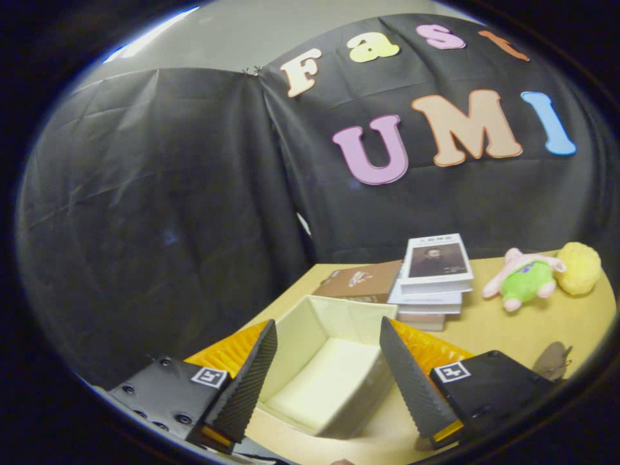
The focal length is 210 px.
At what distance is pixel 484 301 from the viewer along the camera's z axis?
1.197ft

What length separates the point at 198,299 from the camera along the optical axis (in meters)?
0.646

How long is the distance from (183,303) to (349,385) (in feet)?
1.964

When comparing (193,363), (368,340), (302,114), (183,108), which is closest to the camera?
(193,363)

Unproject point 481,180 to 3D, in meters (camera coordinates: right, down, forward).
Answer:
(0.612, -0.229, 0.561)

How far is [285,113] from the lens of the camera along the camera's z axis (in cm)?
96.0

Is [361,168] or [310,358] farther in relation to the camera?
[361,168]

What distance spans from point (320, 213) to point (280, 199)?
0.215 meters

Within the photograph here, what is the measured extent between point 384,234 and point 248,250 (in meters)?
0.592

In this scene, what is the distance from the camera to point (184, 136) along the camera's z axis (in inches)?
26.22

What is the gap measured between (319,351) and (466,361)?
1.389 ft

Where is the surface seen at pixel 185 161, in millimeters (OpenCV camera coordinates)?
(-487, -318, 676)

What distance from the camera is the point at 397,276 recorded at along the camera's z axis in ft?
1.690

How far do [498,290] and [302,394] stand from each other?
1.688 feet

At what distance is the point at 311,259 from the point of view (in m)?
1.104

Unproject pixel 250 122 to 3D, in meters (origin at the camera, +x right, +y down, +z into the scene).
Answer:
(-0.323, -0.654, 0.933)

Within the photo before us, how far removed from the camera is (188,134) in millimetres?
679

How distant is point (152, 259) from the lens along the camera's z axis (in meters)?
0.547

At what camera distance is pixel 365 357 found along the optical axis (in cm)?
34.6

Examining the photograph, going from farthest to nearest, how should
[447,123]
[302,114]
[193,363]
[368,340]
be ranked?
[302,114] → [447,123] → [368,340] → [193,363]

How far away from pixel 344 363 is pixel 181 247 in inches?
25.23

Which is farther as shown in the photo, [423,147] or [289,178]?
[289,178]

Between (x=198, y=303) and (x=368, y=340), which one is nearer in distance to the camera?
(x=368, y=340)
